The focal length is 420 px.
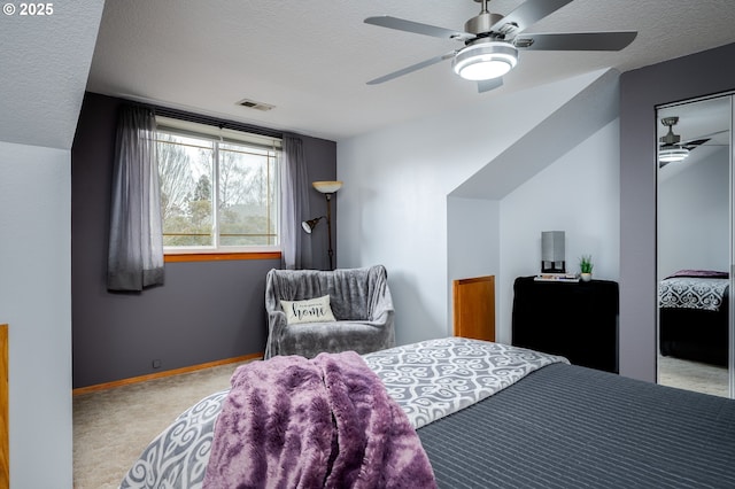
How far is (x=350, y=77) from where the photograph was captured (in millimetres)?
3061

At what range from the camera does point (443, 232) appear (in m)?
3.92

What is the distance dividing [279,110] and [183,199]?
121 centimetres

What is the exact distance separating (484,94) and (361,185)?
172 centimetres

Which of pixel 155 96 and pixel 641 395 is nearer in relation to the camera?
pixel 641 395

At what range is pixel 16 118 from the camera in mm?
1502

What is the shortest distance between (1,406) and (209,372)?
223 cm

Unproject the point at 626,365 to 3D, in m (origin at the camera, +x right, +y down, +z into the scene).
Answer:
(1.83, 0.86, 2.98)

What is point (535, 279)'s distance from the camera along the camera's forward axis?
379cm

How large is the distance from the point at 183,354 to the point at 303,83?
2570 mm

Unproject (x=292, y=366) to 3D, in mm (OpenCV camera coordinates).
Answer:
(-221, 360, 1242)

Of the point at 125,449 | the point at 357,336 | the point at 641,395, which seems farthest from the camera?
the point at 357,336

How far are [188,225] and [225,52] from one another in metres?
1.84

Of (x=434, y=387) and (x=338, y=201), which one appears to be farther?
(x=338, y=201)

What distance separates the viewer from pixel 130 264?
135 inches

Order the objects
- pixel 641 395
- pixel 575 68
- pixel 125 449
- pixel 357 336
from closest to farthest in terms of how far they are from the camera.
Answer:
1. pixel 641 395
2. pixel 125 449
3. pixel 575 68
4. pixel 357 336

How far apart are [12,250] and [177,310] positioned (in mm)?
2139

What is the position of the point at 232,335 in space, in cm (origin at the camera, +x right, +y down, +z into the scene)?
(-131, 89, 410)

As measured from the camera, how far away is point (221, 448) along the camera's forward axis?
1.01m

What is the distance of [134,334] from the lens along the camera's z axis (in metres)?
3.54

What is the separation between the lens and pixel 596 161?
12.3ft

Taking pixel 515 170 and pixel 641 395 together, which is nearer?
pixel 641 395

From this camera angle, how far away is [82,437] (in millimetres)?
2547
